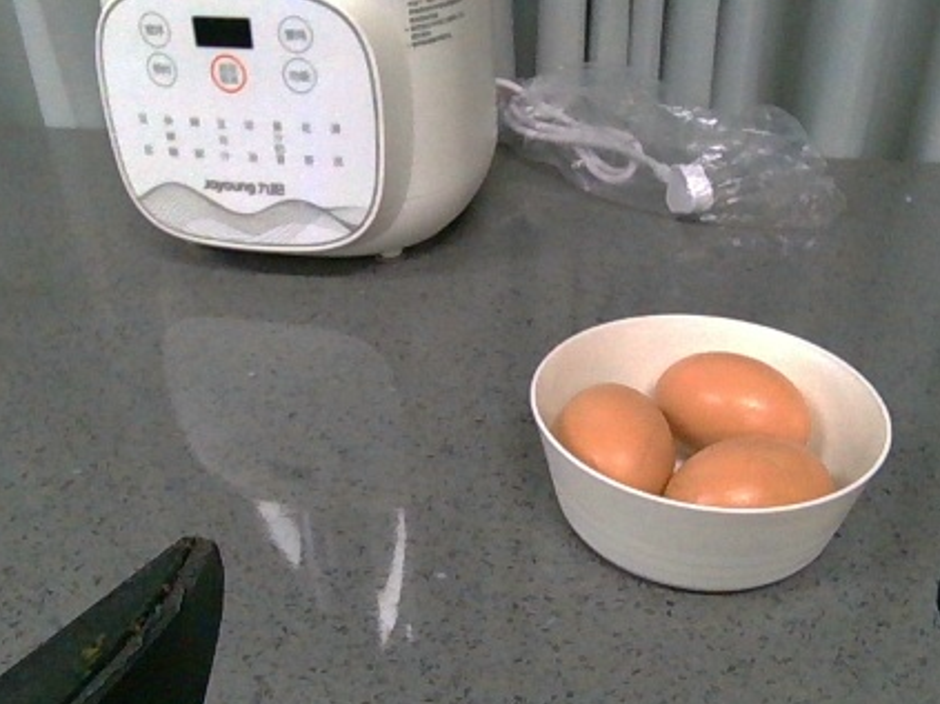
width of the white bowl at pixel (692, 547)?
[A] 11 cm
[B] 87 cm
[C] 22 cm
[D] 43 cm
A
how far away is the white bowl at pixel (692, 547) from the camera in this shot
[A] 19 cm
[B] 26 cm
B
